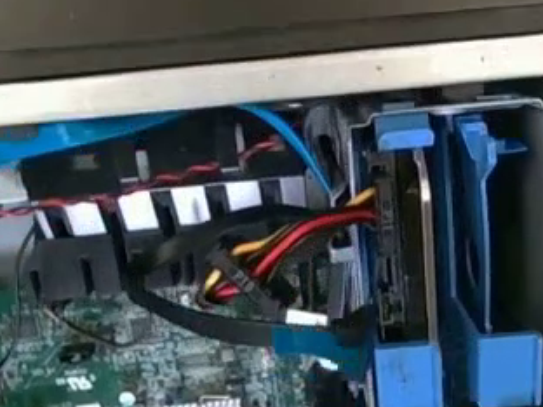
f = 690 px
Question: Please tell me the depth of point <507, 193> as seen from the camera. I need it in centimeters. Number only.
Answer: 26.2

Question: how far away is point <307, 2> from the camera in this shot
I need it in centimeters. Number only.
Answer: 17.7

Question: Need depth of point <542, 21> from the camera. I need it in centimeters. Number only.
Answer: 17.7

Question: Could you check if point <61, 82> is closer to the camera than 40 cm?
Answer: yes

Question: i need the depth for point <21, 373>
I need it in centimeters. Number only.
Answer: 37.6

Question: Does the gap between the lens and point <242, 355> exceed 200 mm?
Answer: yes

